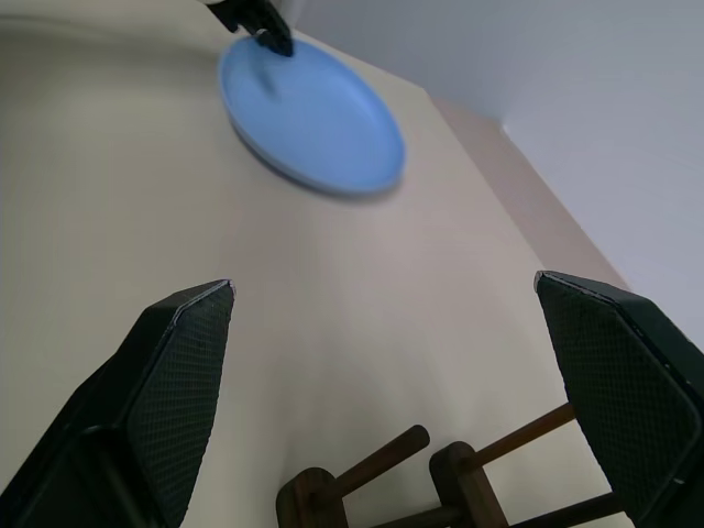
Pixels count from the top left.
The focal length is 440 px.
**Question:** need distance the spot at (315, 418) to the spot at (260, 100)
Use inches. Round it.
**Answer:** Roughly 12 in.

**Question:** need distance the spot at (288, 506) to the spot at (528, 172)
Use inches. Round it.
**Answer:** Roughly 26 in.

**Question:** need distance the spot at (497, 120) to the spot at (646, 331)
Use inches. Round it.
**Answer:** Roughly 31 in.

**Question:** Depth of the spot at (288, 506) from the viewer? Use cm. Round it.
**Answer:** Roughly 19 cm.

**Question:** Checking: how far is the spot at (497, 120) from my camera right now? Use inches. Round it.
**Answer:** Roughly 31 in.

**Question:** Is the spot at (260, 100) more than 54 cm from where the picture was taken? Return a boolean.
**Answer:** False

